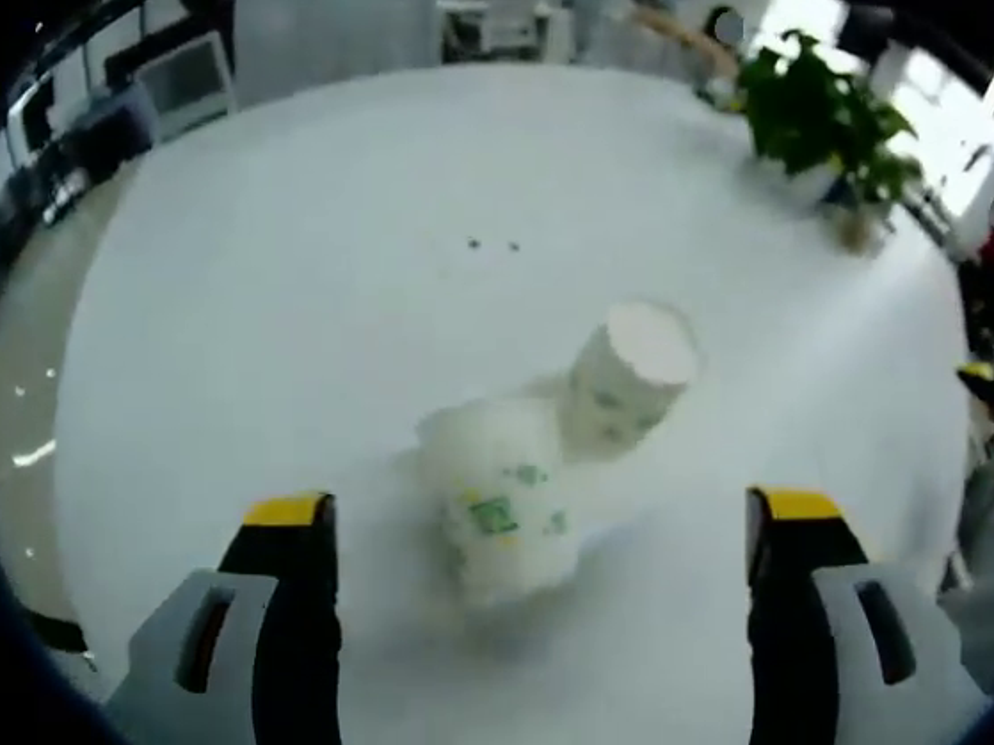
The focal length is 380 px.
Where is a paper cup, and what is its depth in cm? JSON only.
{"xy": [637, 363], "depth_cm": 16.2}
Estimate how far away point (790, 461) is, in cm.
23.5
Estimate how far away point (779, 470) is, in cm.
23.0
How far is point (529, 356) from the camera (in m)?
0.255
